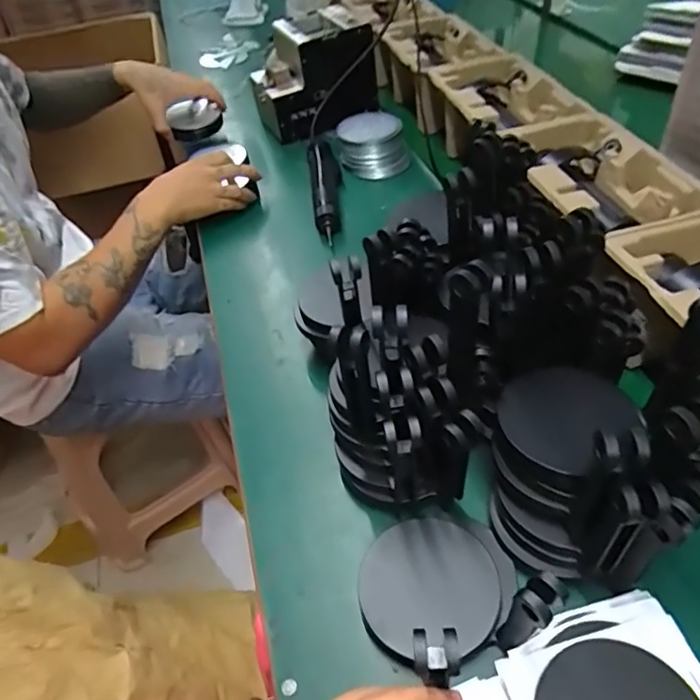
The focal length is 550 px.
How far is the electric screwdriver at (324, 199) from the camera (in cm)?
79.0
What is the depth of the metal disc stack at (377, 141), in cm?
84.7
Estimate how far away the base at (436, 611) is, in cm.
40.1
